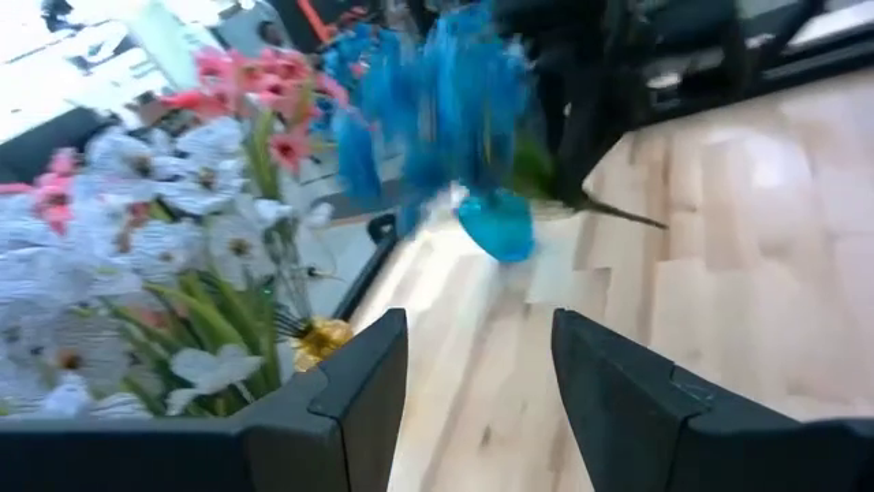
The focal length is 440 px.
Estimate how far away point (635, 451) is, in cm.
6.9
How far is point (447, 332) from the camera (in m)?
0.52
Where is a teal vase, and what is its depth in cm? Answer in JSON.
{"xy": [493, 213], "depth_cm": 51.6}
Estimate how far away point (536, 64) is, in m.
0.28
